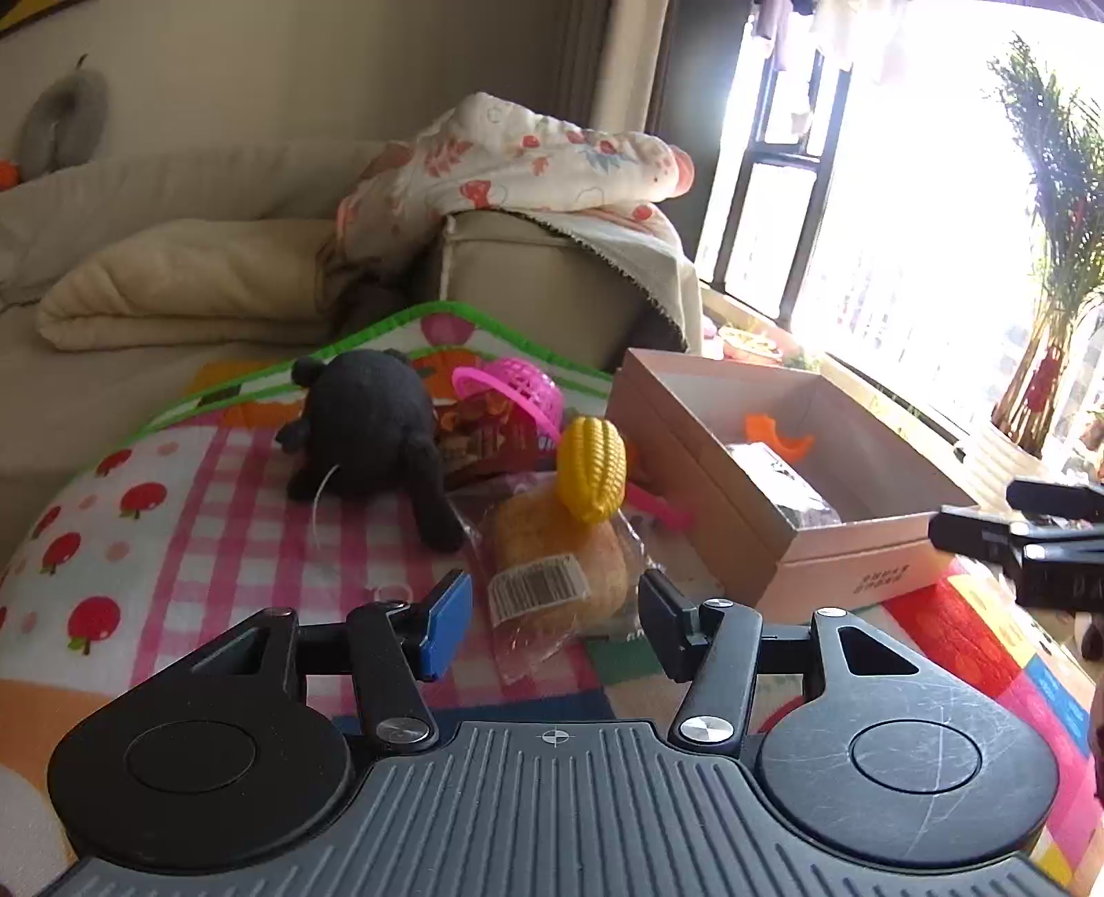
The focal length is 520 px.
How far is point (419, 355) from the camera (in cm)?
42.1
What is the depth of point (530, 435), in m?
0.273
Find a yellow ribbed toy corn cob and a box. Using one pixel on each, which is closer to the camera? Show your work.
Yellow ribbed toy corn cob: at (592, 462), depth ≈ 21.5 cm
Box: at (676, 406), depth ≈ 28.6 cm
Compare the depths: 21.5 < 28.6
Closer: yellow ribbed toy corn cob
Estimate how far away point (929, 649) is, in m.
0.231
